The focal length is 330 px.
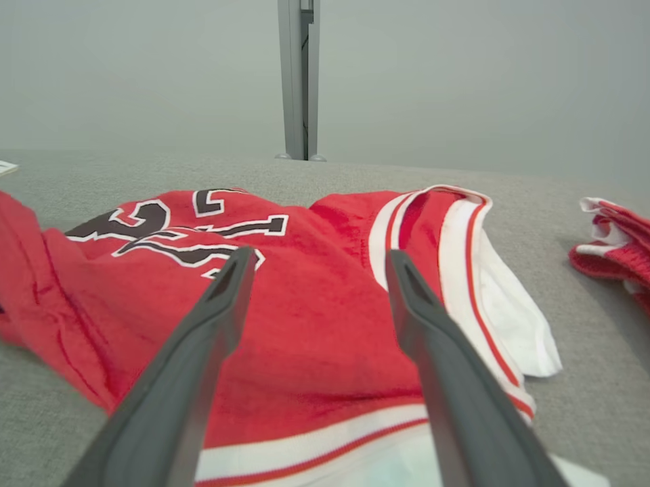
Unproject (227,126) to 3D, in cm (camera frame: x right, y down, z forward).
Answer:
(-19.0, -22.9, 64.6)

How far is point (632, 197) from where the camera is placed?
0.34 meters

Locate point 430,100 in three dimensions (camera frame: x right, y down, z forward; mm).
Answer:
(184, -251, 576)

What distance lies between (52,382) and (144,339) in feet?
0.17

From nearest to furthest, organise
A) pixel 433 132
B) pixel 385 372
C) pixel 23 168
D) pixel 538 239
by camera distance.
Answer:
pixel 385 372
pixel 538 239
pixel 23 168
pixel 433 132

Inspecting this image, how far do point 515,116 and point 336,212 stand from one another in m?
0.52

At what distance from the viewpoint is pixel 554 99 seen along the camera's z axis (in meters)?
0.55

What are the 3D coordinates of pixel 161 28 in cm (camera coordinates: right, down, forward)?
(-27.9, -36.9, 55.1)

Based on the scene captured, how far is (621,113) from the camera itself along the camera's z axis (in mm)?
541

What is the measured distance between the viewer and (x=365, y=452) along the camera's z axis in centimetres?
11.9

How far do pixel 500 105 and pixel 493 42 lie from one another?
101 mm

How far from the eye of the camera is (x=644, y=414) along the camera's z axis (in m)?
0.15

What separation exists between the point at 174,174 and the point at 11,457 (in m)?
0.26

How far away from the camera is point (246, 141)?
2.167ft

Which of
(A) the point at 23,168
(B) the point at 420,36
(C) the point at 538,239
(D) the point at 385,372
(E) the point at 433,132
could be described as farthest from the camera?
(E) the point at 433,132

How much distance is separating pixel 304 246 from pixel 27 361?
0.481ft

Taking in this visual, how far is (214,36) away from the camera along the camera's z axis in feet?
1.81

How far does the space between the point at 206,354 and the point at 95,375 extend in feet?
0.35

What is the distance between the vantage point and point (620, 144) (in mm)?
569

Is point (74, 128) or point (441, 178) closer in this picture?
point (441, 178)

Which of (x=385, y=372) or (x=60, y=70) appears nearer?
(x=385, y=372)

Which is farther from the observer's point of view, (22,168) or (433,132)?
(433,132)

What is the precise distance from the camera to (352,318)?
0.15 meters
